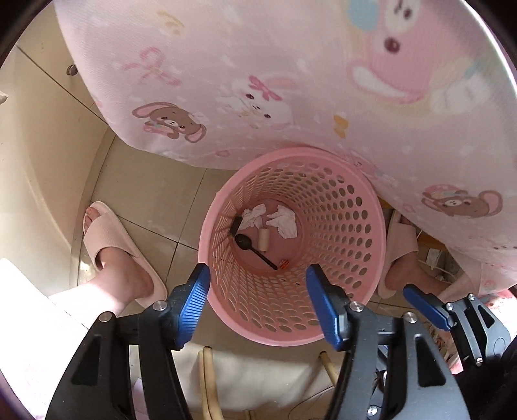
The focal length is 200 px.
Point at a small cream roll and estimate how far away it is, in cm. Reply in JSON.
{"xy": [264, 240], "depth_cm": 41.6}
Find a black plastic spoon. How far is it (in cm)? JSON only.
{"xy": [248, 246], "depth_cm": 41.7}
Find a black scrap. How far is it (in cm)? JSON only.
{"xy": [236, 224], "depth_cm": 40.3}
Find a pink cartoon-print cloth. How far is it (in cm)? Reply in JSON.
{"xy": [290, 80], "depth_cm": 8.5}
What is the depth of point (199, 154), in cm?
25.0
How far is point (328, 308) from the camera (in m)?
0.076
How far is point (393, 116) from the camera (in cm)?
6.7
